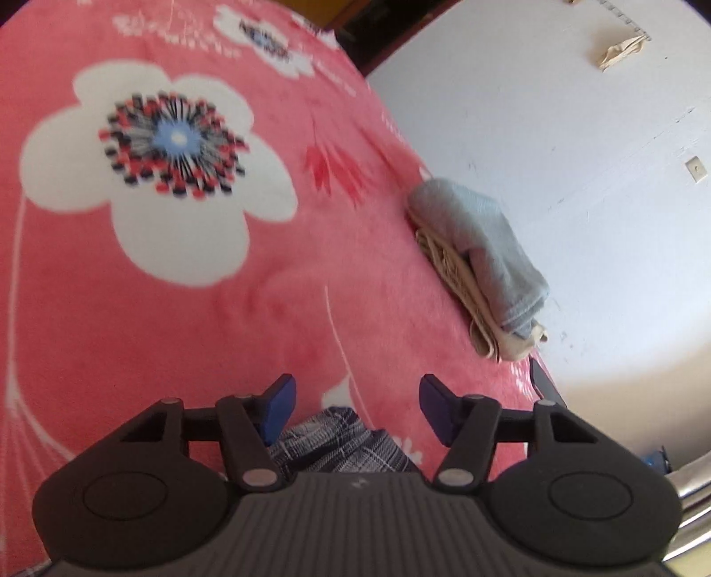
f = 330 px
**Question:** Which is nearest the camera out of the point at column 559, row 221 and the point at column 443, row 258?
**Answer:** point at column 443, row 258

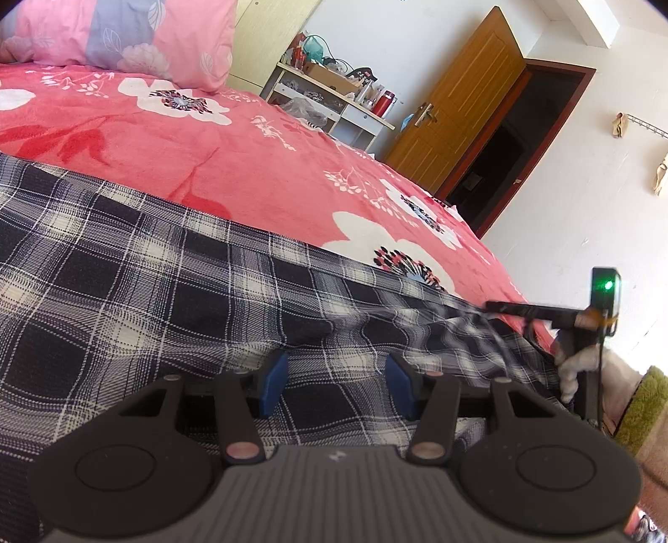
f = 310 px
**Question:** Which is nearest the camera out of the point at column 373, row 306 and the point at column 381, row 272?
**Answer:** point at column 373, row 306

